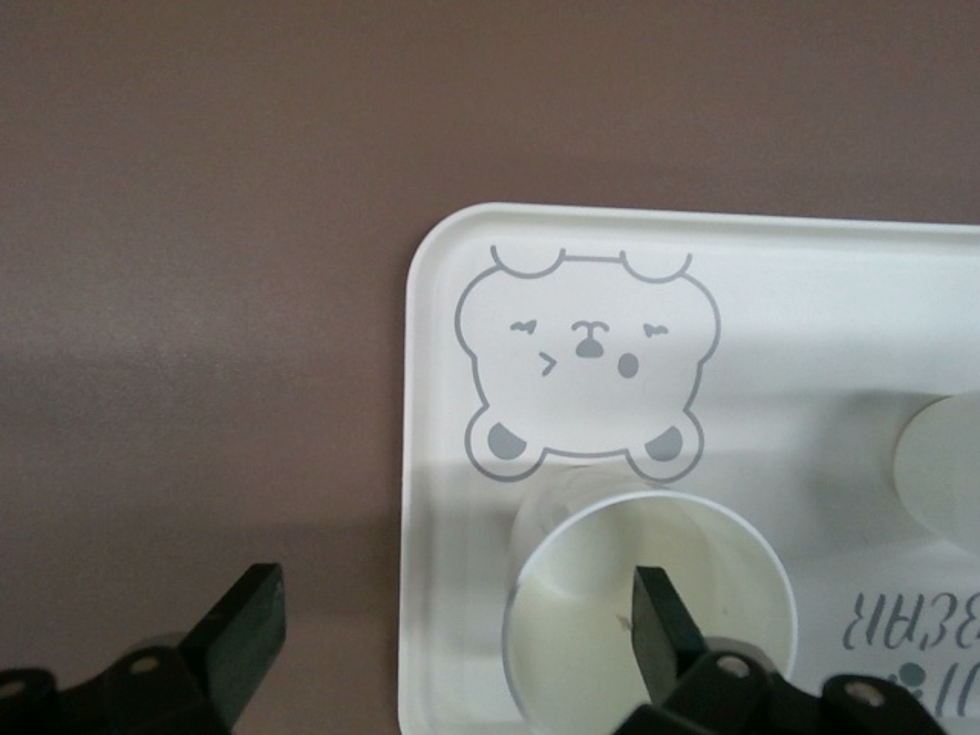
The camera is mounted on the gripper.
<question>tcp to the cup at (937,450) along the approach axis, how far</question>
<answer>5.5 centimeters</answer>
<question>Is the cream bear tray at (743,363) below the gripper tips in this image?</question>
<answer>no</answer>
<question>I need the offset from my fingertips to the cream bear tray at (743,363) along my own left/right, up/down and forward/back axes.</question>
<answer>right by 10.8 centimeters, up by 6.0 centimeters and forward by 7.5 centimeters</answer>
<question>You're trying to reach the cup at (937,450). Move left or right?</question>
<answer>right</answer>
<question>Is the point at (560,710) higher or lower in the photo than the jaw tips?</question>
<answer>lower</answer>
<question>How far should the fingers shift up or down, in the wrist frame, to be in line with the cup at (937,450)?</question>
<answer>up by 2.9 centimeters</answer>
